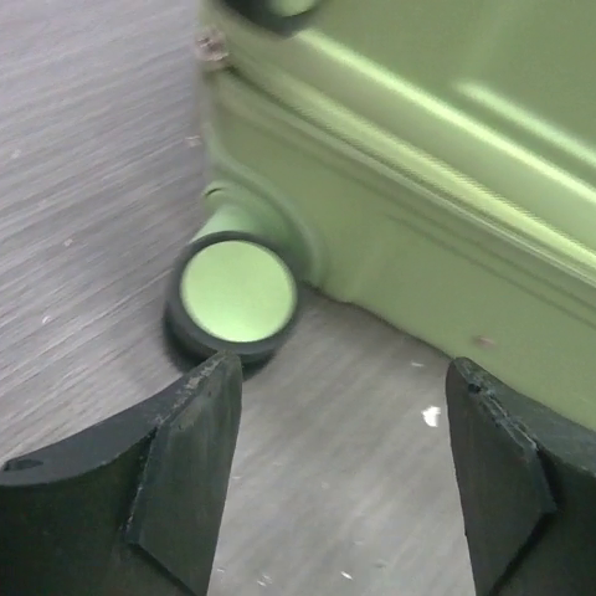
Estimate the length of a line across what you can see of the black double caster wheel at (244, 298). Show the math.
Actual span ≈ 5.2 cm
Opposite edges: (167, 289), (299, 305)
Span in the image = √((299 - 167)² + (305 - 289)²) = 133 px
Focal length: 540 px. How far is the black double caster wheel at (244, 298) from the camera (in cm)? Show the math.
Depth = focal length · actual span / span in the image = 540 · 5.2 / 133 = 21.1 cm
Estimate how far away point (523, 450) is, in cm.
8.4
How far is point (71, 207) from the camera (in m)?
0.271
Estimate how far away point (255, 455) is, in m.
0.234
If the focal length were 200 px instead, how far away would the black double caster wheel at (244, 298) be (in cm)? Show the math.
Depth = focal length · actual span / span in the image = 200 · 5.2 / 133 = 7.8 cm
